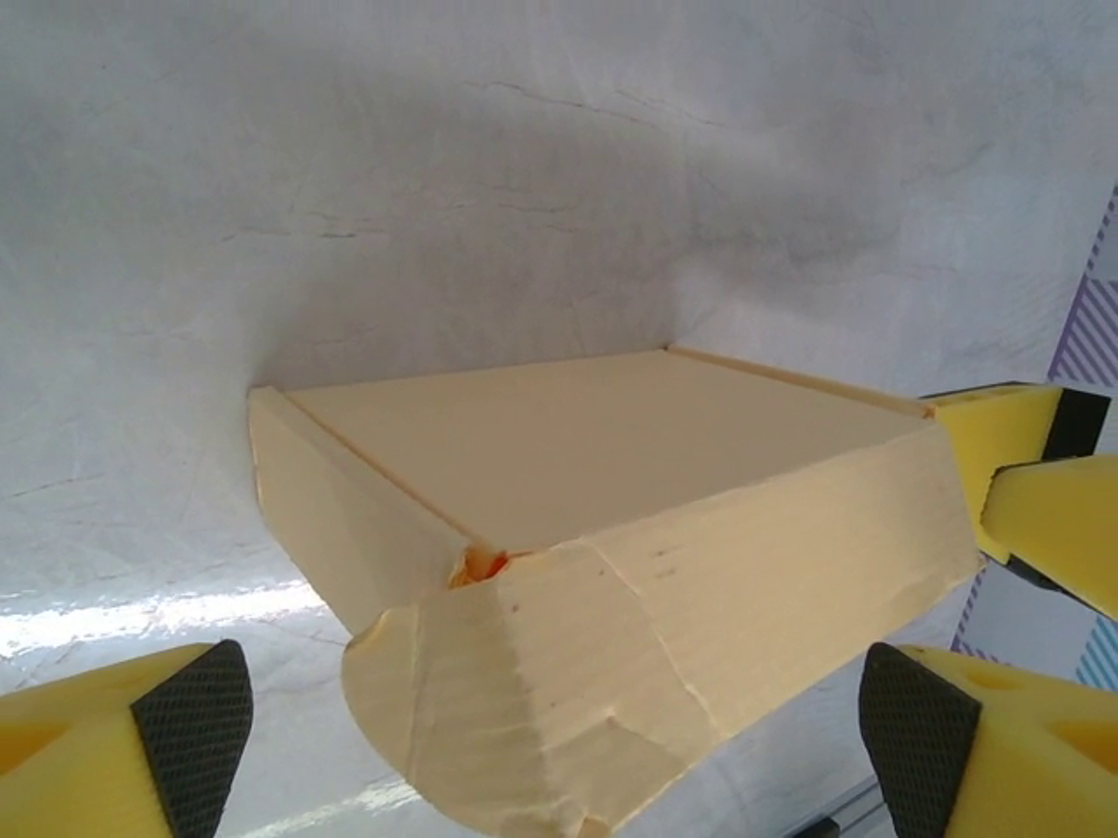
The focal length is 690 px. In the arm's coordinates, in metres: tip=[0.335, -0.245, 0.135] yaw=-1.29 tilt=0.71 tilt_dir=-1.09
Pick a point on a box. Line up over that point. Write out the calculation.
Box: pixel (612, 507)
Going straight down, the gripper lands at: (532, 663)
Error right in the image: about 0.026 m
Error up in the image: about 0.012 m
Image right, in the arm's axes = (cos(yaw), sin(yaw)) = (cos(-1.29), sin(-1.29)) = (0.277, -0.961)
Image up, in the arm's axes = (-sin(yaw), cos(yaw)) = (0.961, 0.277)
Move = error right * image right + error up * image up = 0.026 * (0.277, -0.961) + 0.012 * (0.961, 0.277) = (0.019, -0.022) m
Goal = tip + move = (0.335, -0.245) + (0.019, -0.022) = (0.354, -0.267) m
Distance to move = sqrt(0.019^2 + (-0.022)^2) = 0.029 m
Already lined up (within 0.02 m)? 0.029 >= 0.02, so no
